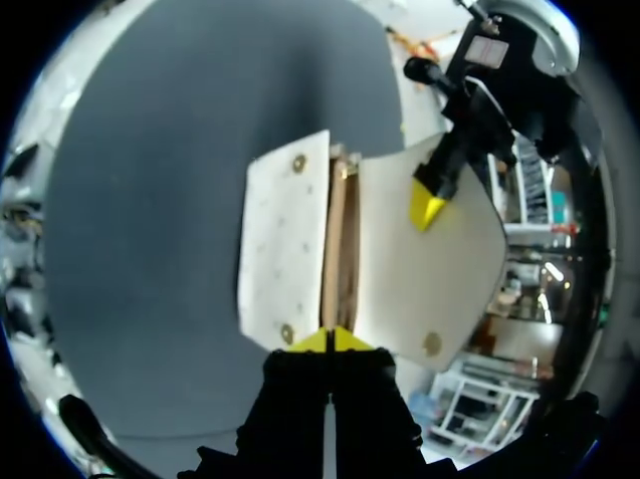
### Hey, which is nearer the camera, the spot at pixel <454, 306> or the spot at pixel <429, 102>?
spot at pixel <454, 306>

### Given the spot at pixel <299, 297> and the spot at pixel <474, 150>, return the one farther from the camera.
spot at pixel <299, 297>

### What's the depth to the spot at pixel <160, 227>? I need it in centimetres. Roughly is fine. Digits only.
20

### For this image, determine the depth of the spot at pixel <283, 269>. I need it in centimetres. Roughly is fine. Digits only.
19

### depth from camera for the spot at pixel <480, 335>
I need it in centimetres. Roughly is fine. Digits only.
288

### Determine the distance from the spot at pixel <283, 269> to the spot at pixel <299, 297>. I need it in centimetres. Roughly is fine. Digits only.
3

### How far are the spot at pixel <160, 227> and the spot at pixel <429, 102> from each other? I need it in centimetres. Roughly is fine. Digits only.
337

